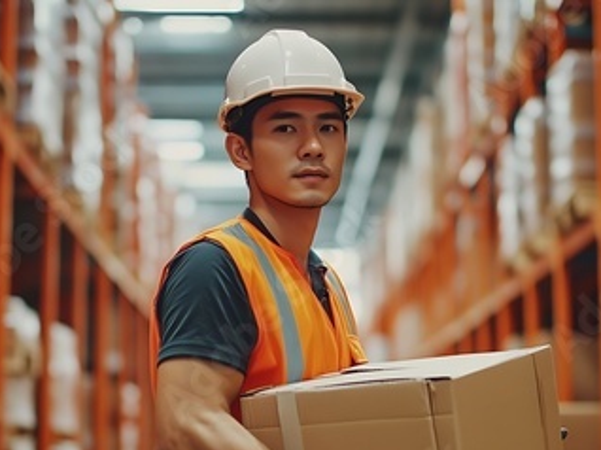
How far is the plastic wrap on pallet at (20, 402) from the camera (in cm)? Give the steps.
Edges: (20, 376), (20, 428)
Physical size ≈ 31.0 cm
Size in pixels = 428 − 376 = 52 px
Focal length ≈ 1200 px
Depth = focal length × physical size / size in pixels = 1200 × 31.0 / 52 = 715.4 cm
